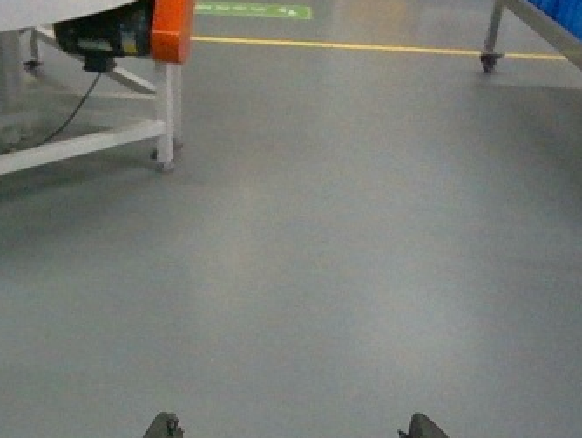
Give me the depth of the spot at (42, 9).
roughly 1622 millimeters
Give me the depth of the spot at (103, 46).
roughly 2000 millimeters
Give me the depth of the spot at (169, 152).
roughly 2319 millimeters
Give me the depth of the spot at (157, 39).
roughly 1959 millimeters
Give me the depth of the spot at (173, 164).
roughly 2406 millimeters
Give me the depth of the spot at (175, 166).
roughly 2395 millimeters
